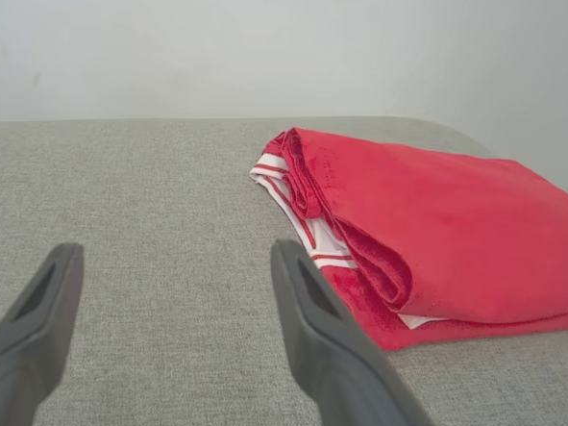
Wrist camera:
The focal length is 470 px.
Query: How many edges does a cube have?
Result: A cube has 12 edges.
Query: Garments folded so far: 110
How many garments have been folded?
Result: 110 garments have been folded so far.
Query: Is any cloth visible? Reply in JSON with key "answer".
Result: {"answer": "yes"}
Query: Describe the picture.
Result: A folded red cloth with white striped trim lies on a grey textured surface in front of a pale wall, with two grey gripper fingers in the foreground.
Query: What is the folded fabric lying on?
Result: A grey textured surface
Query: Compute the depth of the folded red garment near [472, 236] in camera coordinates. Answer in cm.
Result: About 28.0 cm.
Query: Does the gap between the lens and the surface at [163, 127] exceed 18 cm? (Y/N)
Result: Y.
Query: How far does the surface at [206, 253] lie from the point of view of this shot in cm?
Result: About 26.8 cm.
